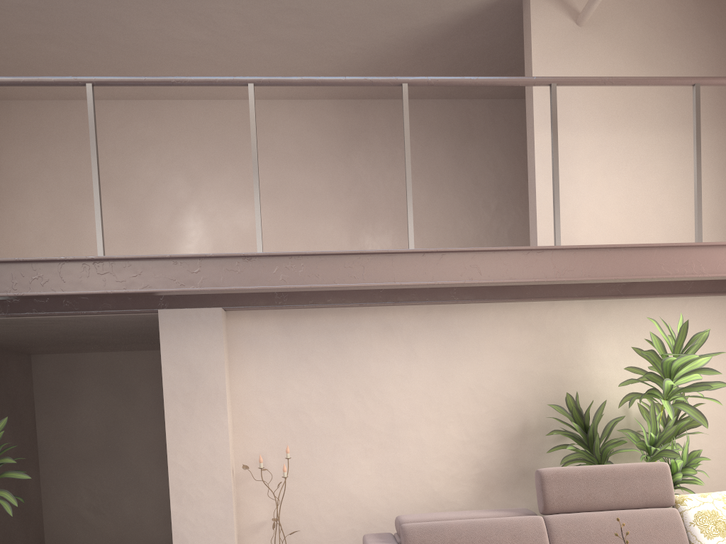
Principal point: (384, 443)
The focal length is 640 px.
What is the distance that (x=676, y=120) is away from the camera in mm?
4621

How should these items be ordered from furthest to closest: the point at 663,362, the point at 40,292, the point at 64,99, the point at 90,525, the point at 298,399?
the point at 90,525
the point at 64,99
the point at 298,399
the point at 663,362
the point at 40,292

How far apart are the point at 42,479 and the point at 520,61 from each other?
604cm

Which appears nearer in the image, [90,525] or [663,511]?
[663,511]

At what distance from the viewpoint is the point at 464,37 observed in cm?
513

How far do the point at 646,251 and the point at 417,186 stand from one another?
2978 millimetres

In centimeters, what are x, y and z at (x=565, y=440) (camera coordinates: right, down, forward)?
(129, -2, 458)

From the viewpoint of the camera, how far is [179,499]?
4174 mm

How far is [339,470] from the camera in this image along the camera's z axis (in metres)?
4.44

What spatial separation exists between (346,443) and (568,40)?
324cm

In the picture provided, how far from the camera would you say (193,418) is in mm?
4156

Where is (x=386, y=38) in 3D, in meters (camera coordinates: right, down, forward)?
(0.01, -3.22, 5.10)

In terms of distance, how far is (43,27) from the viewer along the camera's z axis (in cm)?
477

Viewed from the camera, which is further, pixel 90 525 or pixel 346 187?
pixel 90 525

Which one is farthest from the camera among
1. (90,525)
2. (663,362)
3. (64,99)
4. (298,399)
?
(90,525)

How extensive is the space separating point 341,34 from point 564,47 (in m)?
1.73

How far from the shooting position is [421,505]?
14.8 feet

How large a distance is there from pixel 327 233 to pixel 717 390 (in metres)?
3.69

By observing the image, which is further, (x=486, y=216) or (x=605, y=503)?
(x=486, y=216)

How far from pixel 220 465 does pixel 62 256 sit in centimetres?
319

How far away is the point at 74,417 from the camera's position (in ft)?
21.6

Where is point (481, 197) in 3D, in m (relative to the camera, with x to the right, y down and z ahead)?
(0.94, -2.39, 6.24)

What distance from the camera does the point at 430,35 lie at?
16.7ft
